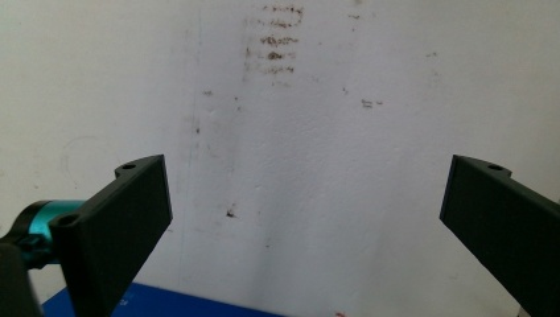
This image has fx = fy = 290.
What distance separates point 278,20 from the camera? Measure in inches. Approx. 8.6 inches.
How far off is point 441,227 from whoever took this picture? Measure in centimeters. Approx. 23.7 centimeters.
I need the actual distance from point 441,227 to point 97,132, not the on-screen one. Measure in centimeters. Approx. 30.2 centimeters.
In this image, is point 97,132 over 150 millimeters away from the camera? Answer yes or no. Yes.
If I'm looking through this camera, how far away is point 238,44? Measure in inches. Approx. 8.8 inches.
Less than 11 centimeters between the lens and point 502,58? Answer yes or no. No.
